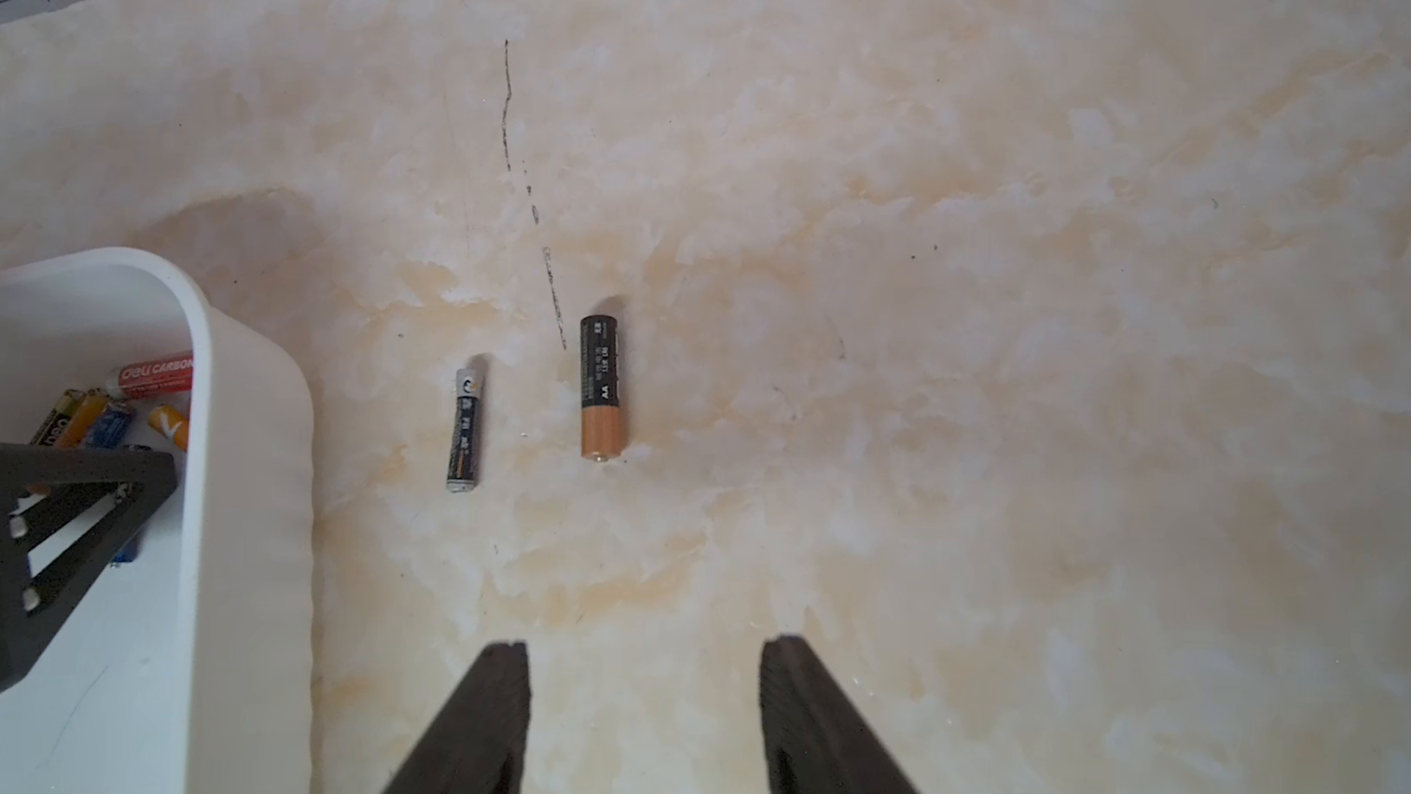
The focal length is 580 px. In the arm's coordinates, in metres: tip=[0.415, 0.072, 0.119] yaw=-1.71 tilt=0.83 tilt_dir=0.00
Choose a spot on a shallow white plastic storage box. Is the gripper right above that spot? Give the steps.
Shallow white plastic storage box: at (132, 765)
Spot straight below the gripper: (688, 638)
Offset right in the picture ≈ -0.199 m
Offset up in the picture ≈ -0.041 m
Picture right, in the arm's axes = (cos(yaw), sin(yaw)) = (cos(-1.71), sin(-1.71)) = (-0.139, -0.990)
Picture up, in the arm's axes = (-sin(yaw), cos(yaw)) = (0.990, -0.139)
Move = offset right × picture right + offset up × picture up = -0.199 × (-0.139, -0.990) + (-0.041) × (0.990, -0.139) = (-0.013, 0.203) m
Target = tip + move = (0.415, 0.072) + (-0.013, 0.203) = (0.402, 0.275) m
Length of the move = √((-0.013)² + 0.203²) = 0.203 m
Lined up (within 0.02 m)? 0.203 ≥ 0.02, so no
